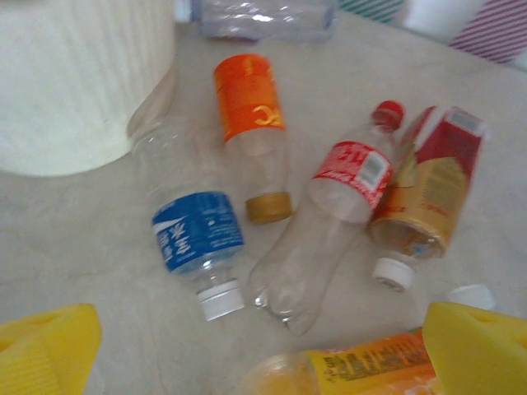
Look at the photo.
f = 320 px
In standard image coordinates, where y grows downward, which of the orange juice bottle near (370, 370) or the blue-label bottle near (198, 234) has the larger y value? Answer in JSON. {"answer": "the orange juice bottle"}
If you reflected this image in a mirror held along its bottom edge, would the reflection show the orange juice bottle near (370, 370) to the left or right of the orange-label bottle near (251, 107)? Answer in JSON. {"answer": "right"}
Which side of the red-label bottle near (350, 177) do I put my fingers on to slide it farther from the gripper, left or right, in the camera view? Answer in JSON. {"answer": "left"}
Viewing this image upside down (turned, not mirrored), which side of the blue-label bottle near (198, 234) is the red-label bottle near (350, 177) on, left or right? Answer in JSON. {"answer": "left"}
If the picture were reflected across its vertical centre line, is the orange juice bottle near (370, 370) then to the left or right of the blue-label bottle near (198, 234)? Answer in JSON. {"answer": "left"}
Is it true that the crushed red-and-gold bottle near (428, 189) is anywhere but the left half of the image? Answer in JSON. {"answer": "yes"}
